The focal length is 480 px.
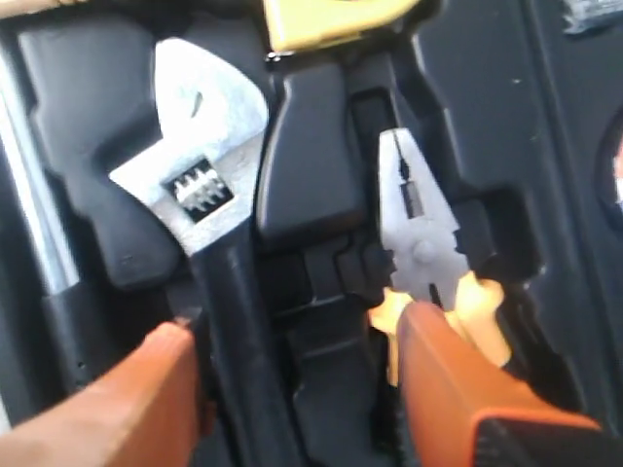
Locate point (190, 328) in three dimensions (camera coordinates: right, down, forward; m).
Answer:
(-0.025, 0.024, 0.100)

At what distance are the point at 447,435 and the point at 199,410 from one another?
5.3cm

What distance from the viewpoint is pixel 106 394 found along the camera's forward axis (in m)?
0.08

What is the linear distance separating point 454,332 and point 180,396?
0.06 m

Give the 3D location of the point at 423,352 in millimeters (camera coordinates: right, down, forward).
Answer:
(23, 29, 99)

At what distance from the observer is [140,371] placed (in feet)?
0.28

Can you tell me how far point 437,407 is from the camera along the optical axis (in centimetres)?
9.2

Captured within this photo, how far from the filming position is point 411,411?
0.11 m

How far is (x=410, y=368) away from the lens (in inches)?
4.28

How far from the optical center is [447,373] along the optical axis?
0.09 metres

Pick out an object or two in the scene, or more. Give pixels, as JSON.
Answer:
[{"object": "small silver-headed adjustable wrench", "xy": [203, 184]}, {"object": "orange-handled pliers", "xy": [419, 234]}]

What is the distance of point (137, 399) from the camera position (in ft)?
0.25

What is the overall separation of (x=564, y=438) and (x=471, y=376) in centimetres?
2.0

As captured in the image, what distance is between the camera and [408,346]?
0.362 feet
